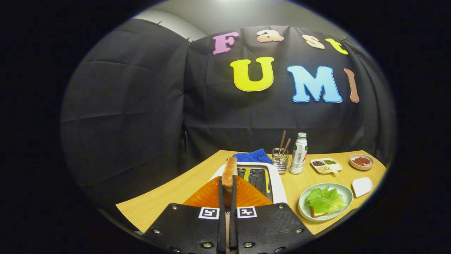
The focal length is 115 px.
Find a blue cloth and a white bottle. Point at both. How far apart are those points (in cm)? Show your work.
Blue cloth: pixel (254, 156), depth ≈ 52.7 cm
White bottle: pixel (298, 153), depth ≈ 40.6 cm
Offset in the image plane ≈ 17.0 cm
Depth offset = 52.7 - 40.6 = 12.1 cm
Straight-line distance = √(offset in the image plane² + depth offset²) = √(17.0² + 12.1²) = 20.9 cm
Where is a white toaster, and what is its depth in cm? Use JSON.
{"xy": [278, 187], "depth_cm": 14.6}
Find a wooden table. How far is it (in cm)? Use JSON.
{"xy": [165, 197], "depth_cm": 29.9}
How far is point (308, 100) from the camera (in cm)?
56.6
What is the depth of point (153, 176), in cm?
64.3
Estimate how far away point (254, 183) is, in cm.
17.4
